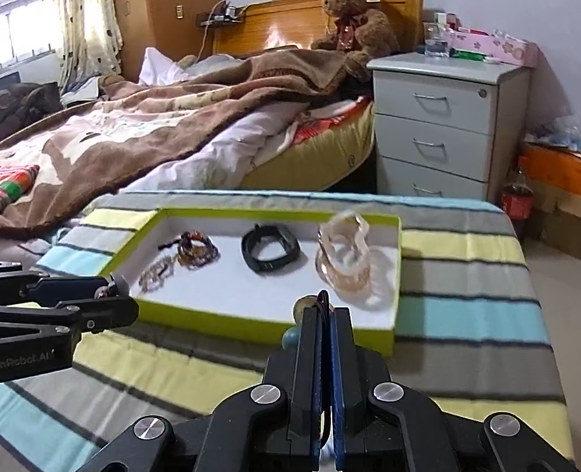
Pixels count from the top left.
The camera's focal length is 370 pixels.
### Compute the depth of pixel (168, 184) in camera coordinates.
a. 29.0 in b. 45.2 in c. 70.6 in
a.

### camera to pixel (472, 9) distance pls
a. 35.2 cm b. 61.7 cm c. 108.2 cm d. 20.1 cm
c.

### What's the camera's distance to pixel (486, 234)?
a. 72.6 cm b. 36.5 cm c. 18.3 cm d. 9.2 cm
b.

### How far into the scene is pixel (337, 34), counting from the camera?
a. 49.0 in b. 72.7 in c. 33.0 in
a.

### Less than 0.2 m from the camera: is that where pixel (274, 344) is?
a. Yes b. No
b.

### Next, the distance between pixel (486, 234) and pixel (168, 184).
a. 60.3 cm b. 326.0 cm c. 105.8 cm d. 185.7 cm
a.

